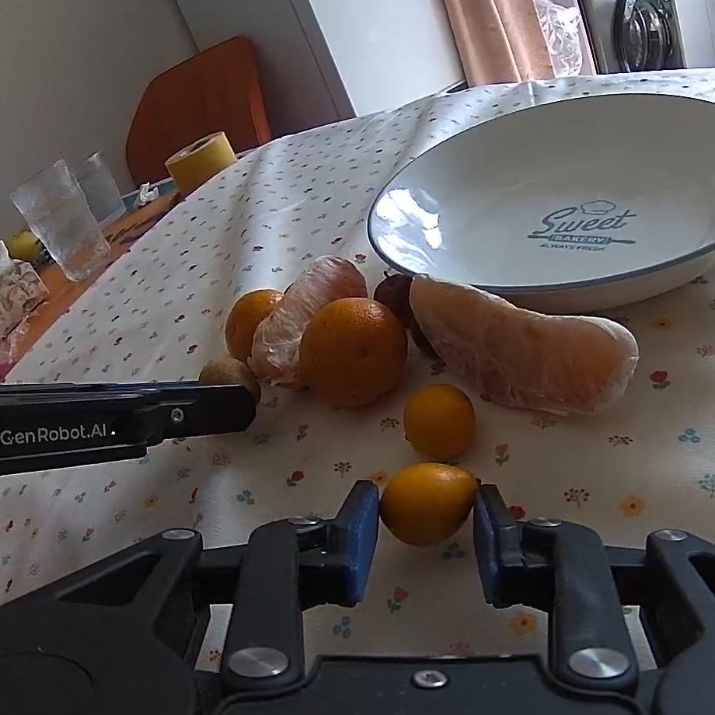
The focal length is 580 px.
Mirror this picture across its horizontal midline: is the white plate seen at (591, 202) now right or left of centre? right
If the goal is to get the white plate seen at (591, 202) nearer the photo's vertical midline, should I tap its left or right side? right
